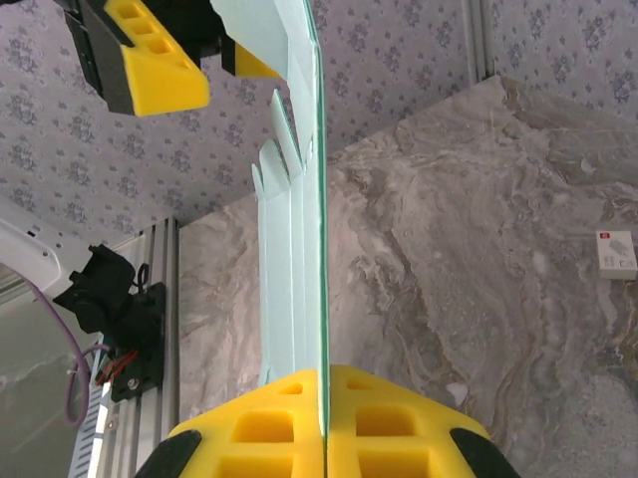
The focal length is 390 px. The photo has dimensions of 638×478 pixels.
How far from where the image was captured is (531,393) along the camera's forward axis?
34.2 centimetres

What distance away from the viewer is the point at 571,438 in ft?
1.01

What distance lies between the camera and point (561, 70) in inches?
25.14

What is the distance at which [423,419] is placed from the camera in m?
0.07

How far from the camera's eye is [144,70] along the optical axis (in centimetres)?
17.9

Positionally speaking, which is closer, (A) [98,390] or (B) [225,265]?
(A) [98,390]

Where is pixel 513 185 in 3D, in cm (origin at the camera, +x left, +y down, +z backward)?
(-26.7, -7.4, -53.4)

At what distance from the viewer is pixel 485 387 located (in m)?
0.36

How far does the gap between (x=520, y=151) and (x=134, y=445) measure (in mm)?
650

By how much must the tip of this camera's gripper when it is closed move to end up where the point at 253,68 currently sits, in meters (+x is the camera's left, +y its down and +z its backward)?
(0.045, -0.148, -0.162)

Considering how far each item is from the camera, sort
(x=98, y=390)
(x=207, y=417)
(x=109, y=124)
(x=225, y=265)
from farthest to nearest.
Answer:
(x=109, y=124) → (x=225, y=265) → (x=98, y=390) → (x=207, y=417)

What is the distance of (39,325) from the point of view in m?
0.70

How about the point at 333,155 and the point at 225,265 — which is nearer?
the point at 225,265

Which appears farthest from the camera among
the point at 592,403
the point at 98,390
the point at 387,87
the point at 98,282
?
the point at 387,87

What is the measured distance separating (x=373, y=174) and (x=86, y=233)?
58.8 cm

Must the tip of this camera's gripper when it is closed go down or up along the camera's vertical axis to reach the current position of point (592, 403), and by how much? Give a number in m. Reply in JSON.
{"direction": "down", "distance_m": 0.101}

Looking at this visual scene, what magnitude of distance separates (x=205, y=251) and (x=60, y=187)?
1.022 ft

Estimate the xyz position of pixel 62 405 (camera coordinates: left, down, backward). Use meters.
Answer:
(0.357, 0.231, -0.534)

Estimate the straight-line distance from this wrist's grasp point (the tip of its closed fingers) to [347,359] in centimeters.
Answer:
35.3

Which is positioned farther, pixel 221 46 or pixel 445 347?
pixel 445 347

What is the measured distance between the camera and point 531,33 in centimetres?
66.4

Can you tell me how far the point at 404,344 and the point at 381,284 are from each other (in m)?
0.09

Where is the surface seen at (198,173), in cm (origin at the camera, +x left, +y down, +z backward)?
(24.5, -13.3, -78.6)

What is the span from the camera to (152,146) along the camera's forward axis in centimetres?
73.0

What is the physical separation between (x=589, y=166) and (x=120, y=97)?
556 millimetres

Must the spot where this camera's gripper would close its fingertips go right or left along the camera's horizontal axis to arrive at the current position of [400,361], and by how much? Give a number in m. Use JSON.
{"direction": "right", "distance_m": 0.083}

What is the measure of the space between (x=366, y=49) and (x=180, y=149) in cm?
40.6
